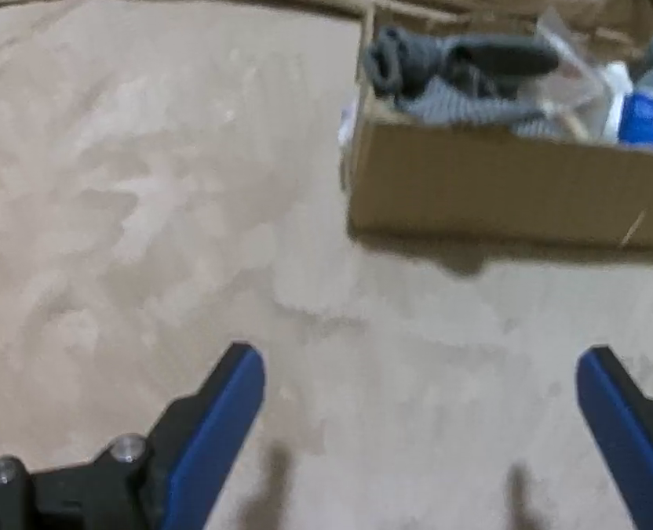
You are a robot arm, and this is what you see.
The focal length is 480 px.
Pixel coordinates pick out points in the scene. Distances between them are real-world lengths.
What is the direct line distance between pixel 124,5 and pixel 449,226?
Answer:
Around 17.0 inches.
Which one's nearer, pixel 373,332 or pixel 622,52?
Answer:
Pixel 373,332.
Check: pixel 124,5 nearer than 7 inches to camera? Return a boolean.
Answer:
False
